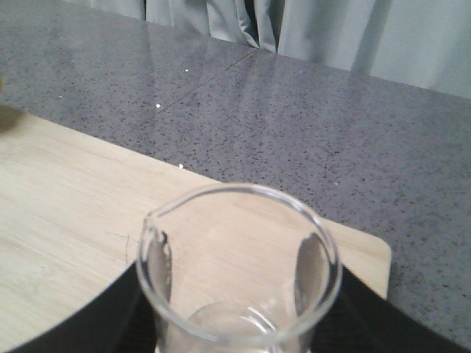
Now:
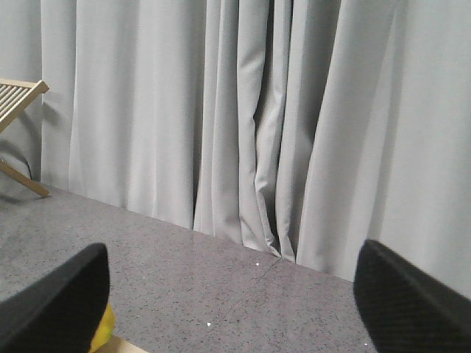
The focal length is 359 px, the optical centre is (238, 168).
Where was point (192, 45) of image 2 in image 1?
out of view
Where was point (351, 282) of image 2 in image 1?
[345, 70]
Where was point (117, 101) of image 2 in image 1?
out of view
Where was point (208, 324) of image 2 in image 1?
[157, 106]
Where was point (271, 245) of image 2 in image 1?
[246, 30]
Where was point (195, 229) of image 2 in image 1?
[148, 20]
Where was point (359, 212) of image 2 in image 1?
out of view
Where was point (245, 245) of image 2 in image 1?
[213, 36]
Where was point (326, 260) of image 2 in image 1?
[316, 47]
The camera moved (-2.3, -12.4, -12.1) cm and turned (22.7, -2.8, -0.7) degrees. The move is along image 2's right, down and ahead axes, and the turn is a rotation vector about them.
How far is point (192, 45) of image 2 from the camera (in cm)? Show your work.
Match in image 1: out of view, so can't triangulate
Depth by eye ≈ 70.2 cm
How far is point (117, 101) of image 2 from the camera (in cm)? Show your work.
Match in image 1: out of view, so can't triangulate
Depth by eye ≈ 80.8 cm
